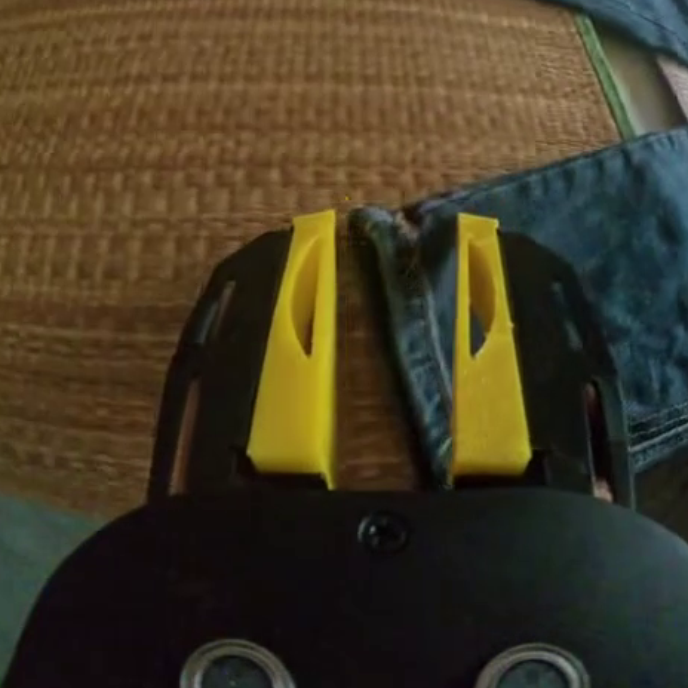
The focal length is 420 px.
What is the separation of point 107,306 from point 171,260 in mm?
37

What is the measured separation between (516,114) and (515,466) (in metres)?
0.211

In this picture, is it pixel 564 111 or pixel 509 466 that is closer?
pixel 509 466

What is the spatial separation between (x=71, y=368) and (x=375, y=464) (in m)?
0.139

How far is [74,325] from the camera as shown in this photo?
0.577ft

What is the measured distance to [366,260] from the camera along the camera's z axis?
0.191 metres

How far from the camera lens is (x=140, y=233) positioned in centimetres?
18.1

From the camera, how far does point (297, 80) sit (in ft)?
0.630

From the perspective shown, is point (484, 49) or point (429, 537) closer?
point (429, 537)

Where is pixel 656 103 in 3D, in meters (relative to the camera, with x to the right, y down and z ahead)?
(0.246, -0.173, 0.230)

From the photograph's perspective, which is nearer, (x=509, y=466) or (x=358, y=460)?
(x=509, y=466)

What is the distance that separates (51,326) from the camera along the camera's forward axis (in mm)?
175

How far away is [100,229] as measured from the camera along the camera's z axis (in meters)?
0.180

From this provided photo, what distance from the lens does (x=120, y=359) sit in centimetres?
17.6

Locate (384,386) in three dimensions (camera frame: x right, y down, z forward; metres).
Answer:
(0.017, 0.019, 0.184)

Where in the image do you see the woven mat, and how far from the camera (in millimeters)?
(97, 80), 185 millimeters

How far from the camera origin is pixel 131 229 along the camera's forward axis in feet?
0.593

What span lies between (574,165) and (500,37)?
0.103 metres
